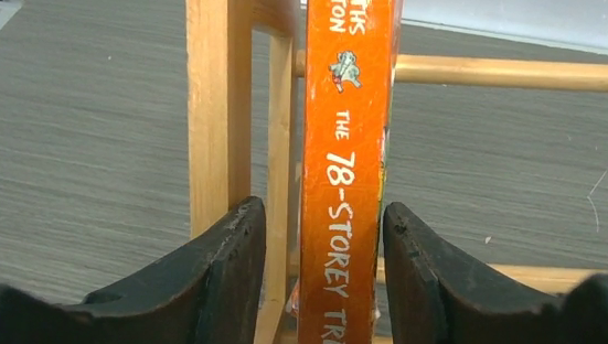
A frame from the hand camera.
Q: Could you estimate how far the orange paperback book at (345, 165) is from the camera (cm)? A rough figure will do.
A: around 13 centimeters
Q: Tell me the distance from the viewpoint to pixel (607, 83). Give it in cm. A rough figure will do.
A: around 24 centimeters
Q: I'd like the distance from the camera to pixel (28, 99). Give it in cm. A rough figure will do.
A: around 42 centimeters
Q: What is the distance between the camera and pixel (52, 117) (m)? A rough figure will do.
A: around 0.41 meters
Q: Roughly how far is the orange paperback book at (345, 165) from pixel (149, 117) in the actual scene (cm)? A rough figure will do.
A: around 31 centimeters
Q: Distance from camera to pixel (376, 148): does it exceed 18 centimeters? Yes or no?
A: no
